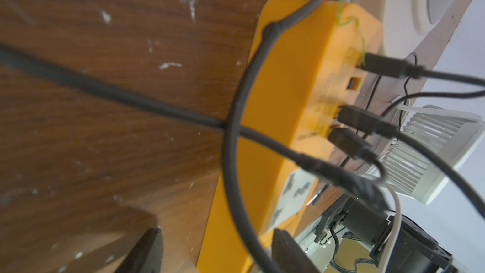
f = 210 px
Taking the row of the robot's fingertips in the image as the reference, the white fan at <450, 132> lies above it.
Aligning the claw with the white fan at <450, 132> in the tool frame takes 0.299 metres right and 0.055 metres down.
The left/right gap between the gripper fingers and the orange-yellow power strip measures 0.035 metres right.
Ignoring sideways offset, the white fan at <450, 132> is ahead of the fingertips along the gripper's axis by 0.165 metres.
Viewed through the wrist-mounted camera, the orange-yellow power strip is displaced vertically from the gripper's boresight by 0.062 metres up.
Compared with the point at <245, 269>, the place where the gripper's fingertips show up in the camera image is higher.
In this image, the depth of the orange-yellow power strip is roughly 0.078 metres.
